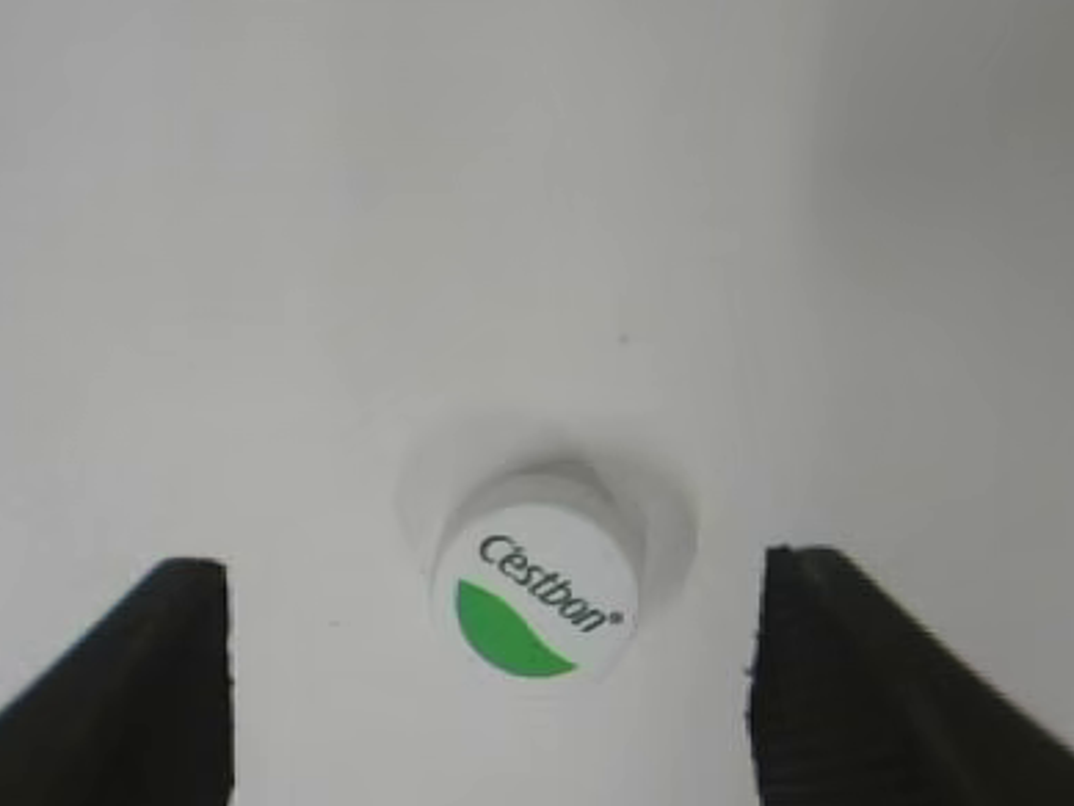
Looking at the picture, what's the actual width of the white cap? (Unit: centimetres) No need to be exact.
3 cm
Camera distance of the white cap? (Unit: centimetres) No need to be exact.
20 cm
